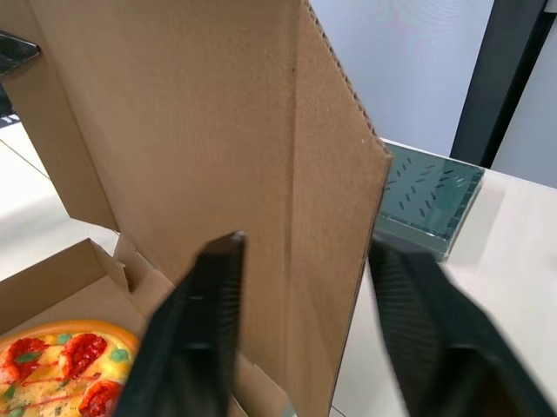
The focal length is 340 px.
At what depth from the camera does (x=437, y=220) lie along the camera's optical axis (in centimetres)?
34.1

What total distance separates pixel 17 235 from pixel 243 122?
0.386 m

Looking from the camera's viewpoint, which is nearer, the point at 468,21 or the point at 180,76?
the point at 180,76

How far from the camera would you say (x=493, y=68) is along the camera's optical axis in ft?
1.942

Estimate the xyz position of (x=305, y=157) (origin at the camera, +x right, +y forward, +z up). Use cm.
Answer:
(0.9, 10.9, 1.6)

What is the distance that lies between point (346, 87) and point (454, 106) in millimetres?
715

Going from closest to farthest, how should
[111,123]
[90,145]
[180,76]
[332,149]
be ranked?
[332,149] → [180,76] → [111,123] → [90,145]

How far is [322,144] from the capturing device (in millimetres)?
92

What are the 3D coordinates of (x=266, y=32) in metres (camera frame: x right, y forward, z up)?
(-0.003, 0.099, 0.052)

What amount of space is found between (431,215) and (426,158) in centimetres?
11.7

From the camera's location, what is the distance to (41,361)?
25.2cm

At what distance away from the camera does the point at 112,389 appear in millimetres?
232

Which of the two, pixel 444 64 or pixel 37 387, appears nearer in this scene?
pixel 37 387

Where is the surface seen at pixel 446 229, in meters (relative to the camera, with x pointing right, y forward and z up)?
(0.170, 0.340, -0.020)

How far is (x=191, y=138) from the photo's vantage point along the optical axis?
0.157 metres

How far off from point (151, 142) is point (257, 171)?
0.270ft

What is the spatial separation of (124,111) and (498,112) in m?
0.673

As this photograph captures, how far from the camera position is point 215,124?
0.460 ft

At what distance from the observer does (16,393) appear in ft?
0.778

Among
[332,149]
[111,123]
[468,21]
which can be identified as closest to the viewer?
[332,149]

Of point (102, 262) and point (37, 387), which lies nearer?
point (37, 387)

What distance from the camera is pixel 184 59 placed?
13.2cm
